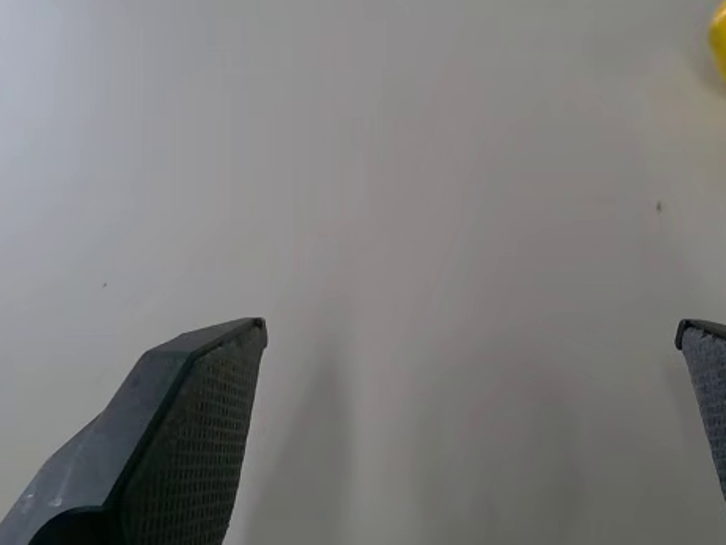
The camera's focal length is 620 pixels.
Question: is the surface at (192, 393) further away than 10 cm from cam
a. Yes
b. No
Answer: b

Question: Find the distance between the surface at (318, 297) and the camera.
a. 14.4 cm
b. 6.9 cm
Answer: a

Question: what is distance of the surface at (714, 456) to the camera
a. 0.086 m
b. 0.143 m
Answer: a

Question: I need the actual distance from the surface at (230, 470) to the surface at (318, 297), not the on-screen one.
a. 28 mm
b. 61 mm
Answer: b

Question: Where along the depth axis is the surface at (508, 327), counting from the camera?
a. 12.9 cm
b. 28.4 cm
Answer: a

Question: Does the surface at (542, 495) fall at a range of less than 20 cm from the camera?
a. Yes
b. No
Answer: a

